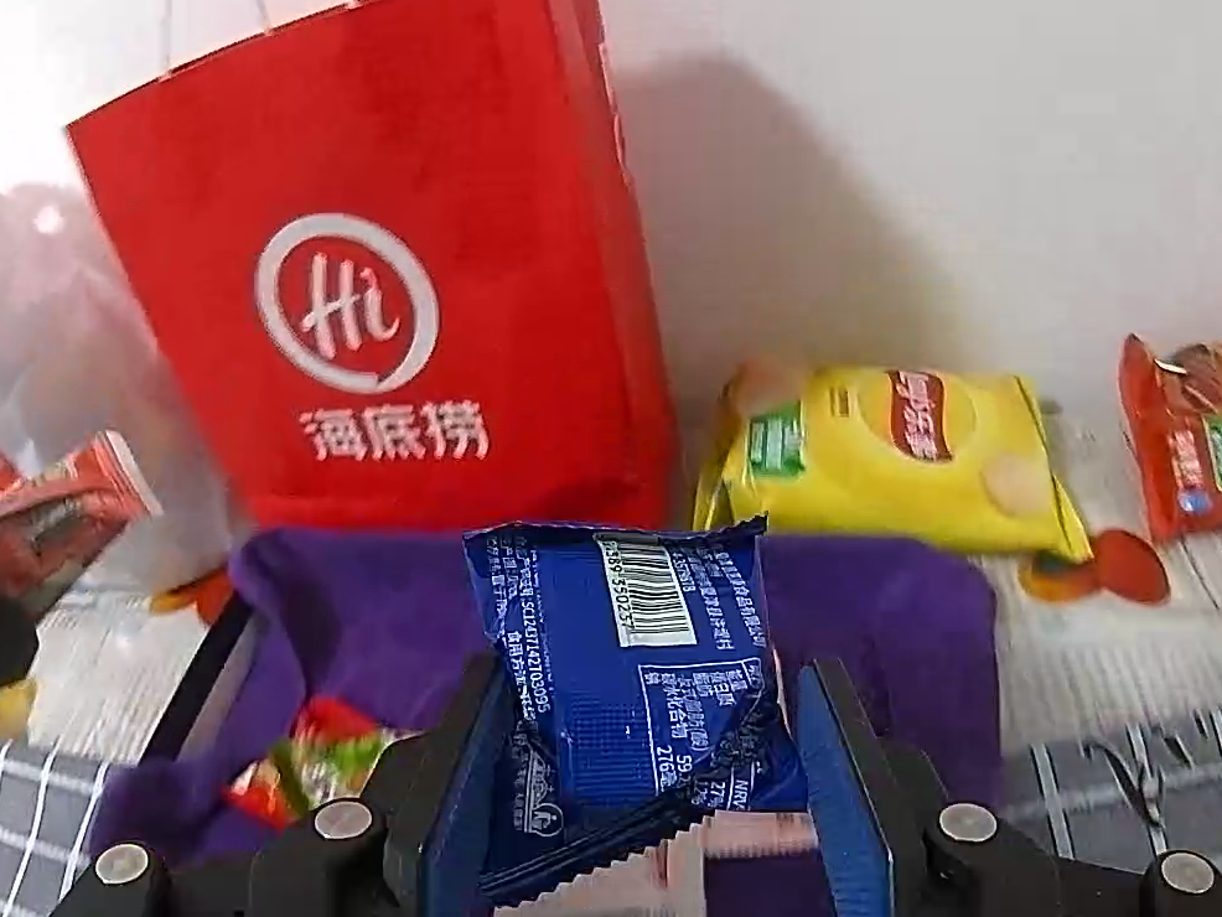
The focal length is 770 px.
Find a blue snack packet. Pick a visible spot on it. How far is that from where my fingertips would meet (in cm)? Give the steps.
Where the fingertips would meet: pixel (661, 693), depth ~ 12.9 cm
Blue snack packet: pixel (642, 693), depth ~ 10.8 cm
Ahead = object depth - fingertip depth = 10.8 - 12.9 = -2.1 cm
Right of the fingertips ~ -0.3 cm
Down from the fingertips ~ -0.6 cm
Distance = sqrt(ahead**2 + right**2 + down**2) = sqrt((-2.1)**2 + (-0.3)**2 + (-0.6)**2) = 2.2 cm
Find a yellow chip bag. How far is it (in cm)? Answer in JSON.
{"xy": [890, 457], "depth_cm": 34.4}
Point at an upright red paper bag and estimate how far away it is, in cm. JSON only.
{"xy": [394, 259], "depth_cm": 27.1}
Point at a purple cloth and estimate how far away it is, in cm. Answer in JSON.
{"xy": [890, 618], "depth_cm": 30.1}
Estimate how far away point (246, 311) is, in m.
0.293
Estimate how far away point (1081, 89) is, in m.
0.318
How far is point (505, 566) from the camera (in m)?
0.120
